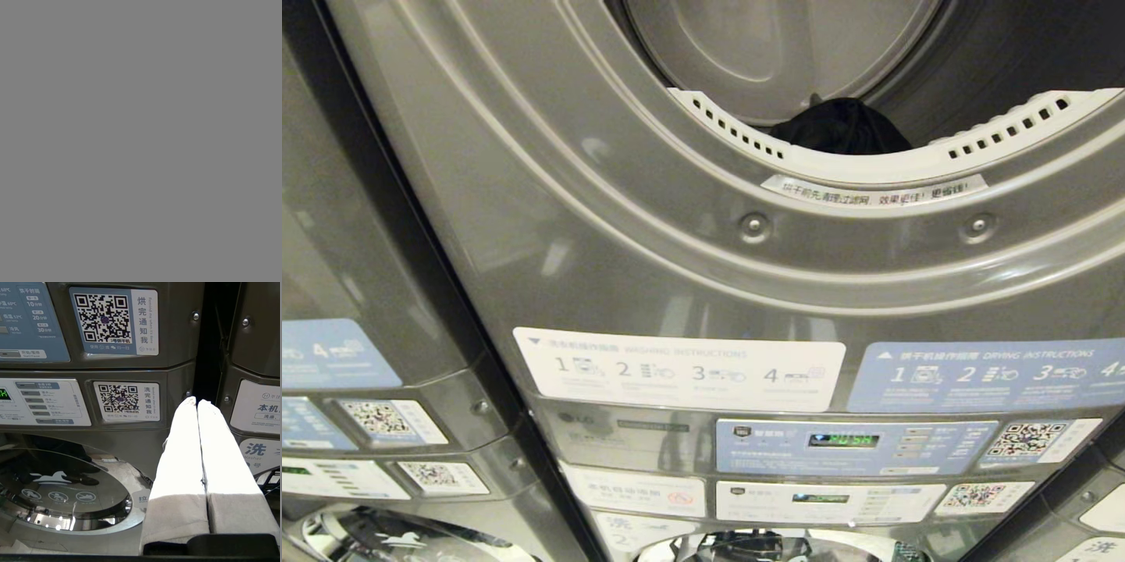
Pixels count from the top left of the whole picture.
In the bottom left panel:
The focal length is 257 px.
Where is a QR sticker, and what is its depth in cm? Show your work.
Position in the image: (126, 400)
Endpoints: (98, 402), (159, 401)
Apparent size = √((159 − 98)² + (402 − 401)²) = 61 px
True size ≈ 10.0 cm
Distance = focal length × true size / apparent size = 257 × 10.0 / 61 = 42.1 cm
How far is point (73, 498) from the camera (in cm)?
71.6
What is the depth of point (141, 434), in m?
0.477
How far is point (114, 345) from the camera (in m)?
0.336
